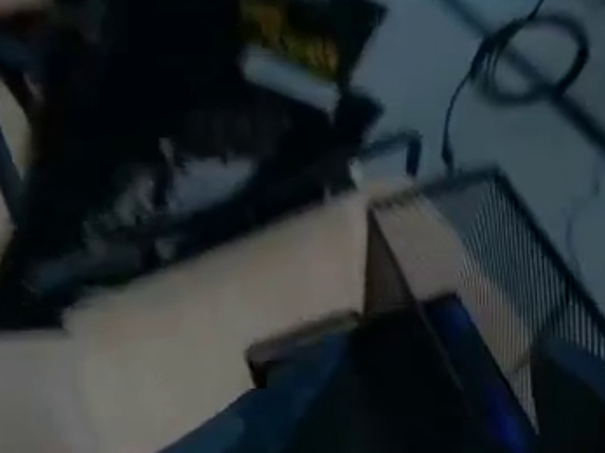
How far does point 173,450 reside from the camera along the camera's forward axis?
0.06 metres

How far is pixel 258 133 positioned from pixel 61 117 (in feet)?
0.32

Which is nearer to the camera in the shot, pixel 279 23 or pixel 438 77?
pixel 279 23

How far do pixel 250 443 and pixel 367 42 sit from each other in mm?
279

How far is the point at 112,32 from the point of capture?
24.7 cm

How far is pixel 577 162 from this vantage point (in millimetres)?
1393

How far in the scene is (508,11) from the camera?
179.5cm

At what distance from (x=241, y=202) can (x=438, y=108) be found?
1301 millimetres

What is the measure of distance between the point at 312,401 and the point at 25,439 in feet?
1.30

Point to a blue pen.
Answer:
(483, 385)

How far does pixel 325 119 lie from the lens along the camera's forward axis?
0.33 meters

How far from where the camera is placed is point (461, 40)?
1707 millimetres

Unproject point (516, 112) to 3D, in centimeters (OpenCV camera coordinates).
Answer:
(58.9, -31.5, 151.4)

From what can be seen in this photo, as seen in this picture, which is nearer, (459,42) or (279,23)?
(279,23)

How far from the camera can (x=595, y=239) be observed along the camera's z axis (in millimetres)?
1252

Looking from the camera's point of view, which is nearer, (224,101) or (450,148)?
(224,101)

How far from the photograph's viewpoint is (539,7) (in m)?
1.79

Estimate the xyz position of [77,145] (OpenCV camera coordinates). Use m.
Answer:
(-0.100, -0.036, 0.274)
